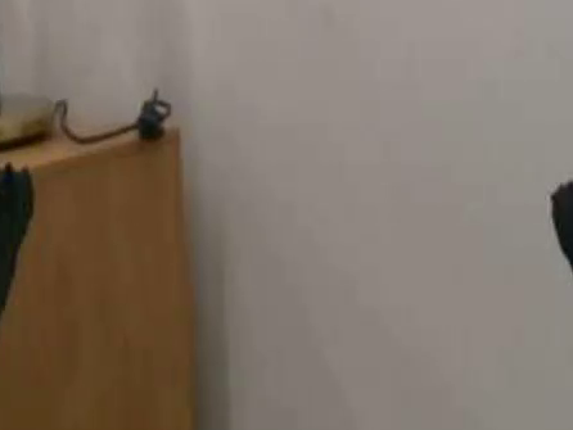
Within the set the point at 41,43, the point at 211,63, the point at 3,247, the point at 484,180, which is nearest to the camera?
the point at 3,247

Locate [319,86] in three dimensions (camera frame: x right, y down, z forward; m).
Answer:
(0.038, -0.118, 0.769)

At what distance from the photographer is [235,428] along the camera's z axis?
929 mm

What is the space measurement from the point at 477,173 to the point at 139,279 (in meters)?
0.397

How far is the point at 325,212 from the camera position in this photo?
79.2 cm

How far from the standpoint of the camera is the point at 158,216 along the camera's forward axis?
2.521 ft

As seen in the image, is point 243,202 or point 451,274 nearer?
point 451,274

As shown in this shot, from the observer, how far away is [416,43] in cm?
69.9

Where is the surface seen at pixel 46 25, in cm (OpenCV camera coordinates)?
(-40.2, -23.9, 101.2)

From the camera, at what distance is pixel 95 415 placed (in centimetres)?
70.2

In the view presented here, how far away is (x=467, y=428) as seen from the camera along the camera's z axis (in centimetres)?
74.1

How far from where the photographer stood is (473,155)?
687 mm

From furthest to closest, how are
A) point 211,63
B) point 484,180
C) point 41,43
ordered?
point 41,43
point 211,63
point 484,180

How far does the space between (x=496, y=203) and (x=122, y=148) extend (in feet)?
1.361

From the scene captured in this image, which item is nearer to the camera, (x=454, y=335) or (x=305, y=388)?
(x=454, y=335)

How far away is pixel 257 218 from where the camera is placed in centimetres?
84.8

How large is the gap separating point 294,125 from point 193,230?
21.3 cm

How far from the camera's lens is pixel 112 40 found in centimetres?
94.0

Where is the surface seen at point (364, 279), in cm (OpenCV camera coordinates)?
(9.3, 5.9, 78.0)

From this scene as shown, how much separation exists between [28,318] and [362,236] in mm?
389

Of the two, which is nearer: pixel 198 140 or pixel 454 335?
pixel 454 335

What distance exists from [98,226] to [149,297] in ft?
0.367
